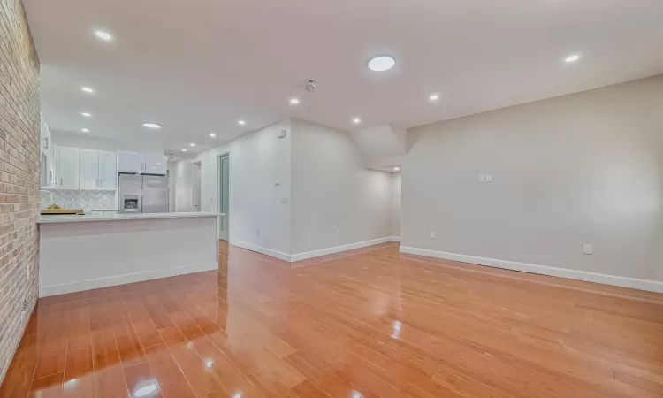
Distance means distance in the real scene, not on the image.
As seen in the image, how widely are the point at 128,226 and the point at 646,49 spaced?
6.07 meters

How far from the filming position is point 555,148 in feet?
13.3

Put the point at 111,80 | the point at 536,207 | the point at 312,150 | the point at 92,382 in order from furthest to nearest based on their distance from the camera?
the point at 312,150 > the point at 536,207 > the point at 111,80 > the point at 92,382

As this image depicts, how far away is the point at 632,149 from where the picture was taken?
138 inches

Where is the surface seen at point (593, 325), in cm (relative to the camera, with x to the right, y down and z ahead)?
(234, 113, 250)

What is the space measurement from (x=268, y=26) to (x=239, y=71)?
96 centimetres

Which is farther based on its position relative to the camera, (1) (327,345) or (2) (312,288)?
(2) (312,288)

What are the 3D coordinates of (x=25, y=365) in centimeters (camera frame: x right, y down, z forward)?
(-202, 110, 184)

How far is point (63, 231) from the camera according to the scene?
322 centimetres

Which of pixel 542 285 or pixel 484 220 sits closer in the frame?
pixel 542 285

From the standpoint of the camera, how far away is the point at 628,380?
1.75 m

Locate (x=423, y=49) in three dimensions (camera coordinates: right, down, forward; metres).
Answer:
(0.89, -1.44, 2.69)

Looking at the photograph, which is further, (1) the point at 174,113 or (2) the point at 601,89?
(1) the point at 174,113

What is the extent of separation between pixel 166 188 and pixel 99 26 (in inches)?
216

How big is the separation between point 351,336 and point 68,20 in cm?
346

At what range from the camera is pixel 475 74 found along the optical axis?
326 cm

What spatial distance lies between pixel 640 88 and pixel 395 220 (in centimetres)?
481

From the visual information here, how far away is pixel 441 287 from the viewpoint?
3.56 meters

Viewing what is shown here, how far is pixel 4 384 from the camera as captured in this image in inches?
65.4

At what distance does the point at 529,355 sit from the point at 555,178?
3086mm

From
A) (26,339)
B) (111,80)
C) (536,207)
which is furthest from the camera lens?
(536,207)

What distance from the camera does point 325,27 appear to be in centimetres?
236

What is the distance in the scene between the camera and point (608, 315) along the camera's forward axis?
2.73 m
